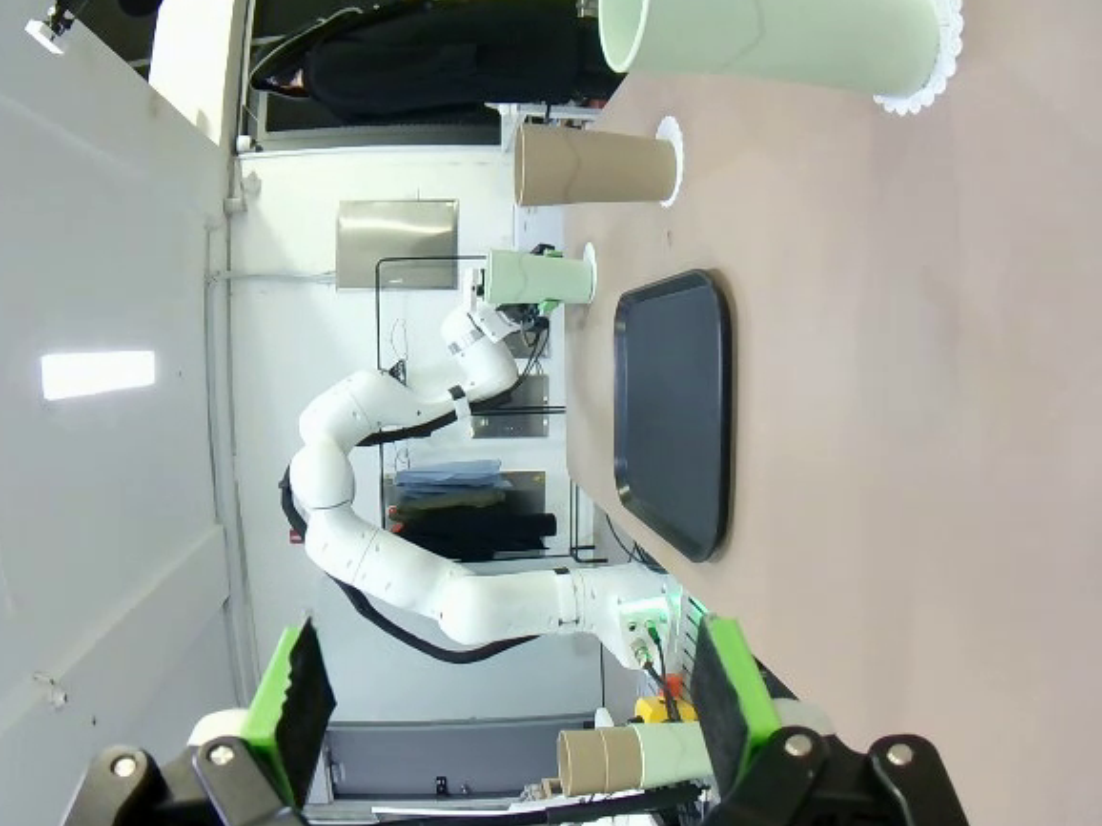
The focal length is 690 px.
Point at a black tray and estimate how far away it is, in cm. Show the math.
Position in the image: (672, 325)
Opposite edges: (673, 279), (673, 544)
Apparent size = 544 - 279 = 265 px
Actual size ≈ 26.2 cm
Distance from the camera = focal length × actual size / apparent size = 690 × 26.2 / 265 = 68.2 cm
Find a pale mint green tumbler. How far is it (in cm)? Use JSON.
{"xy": [858, 29], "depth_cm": 24.5}
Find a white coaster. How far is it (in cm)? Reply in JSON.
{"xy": [952, 4], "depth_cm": 23.1}
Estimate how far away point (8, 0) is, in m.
1.50
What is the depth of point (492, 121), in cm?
425.8
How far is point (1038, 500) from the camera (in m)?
0.23
